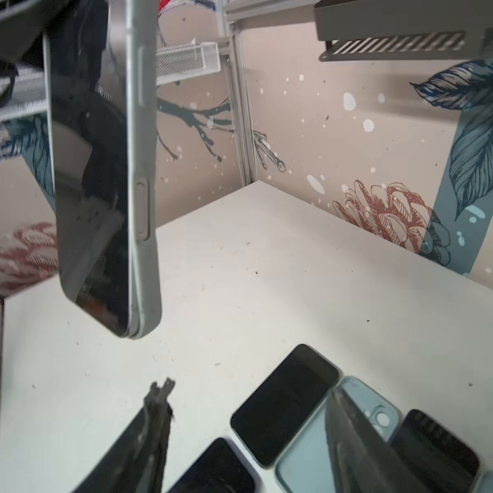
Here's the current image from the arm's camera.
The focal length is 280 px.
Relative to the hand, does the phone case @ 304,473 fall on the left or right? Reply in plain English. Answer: With respect to the fingers, the phone case @ 304,473 is located on the right.
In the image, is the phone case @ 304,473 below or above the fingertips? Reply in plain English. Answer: The phone case @ 304,473 appears below the fingertips in the image.
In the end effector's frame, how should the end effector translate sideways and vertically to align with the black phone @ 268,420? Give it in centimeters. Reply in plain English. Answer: The sideways and vertical offset from the gripper's axis to the black phone @ 268,420 is 2.6 centimetres to the right and 25.0 centimetres down.
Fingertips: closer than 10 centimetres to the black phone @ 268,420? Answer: no
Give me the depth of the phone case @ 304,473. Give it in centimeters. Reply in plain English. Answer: The phone case @ 304,473 lies at roughly 30.2 centimetres from the camera.
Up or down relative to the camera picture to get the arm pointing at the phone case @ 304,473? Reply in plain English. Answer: Aiming the end effector at the phone case @ 304,473 requires, in the camera image, a move down.
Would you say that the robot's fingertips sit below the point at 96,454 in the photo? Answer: No.
